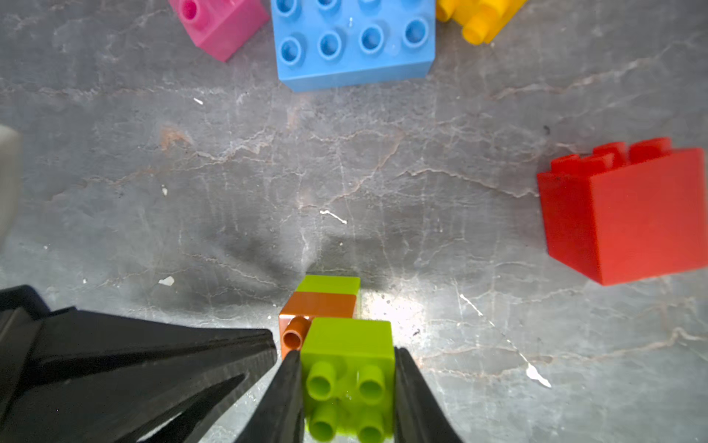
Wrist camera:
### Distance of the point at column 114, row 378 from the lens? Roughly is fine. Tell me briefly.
Somewhere near 8 centimeters.

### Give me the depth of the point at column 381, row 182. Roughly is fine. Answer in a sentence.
That's 13 centimeters.

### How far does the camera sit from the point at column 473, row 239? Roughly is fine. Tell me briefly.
About 12 centimeters from the camera.

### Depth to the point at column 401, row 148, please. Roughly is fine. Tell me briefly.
12 centimeters or so.

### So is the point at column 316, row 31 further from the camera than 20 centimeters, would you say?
no

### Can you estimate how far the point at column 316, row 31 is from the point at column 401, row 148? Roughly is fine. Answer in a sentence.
They're about 6 centimeters apart.

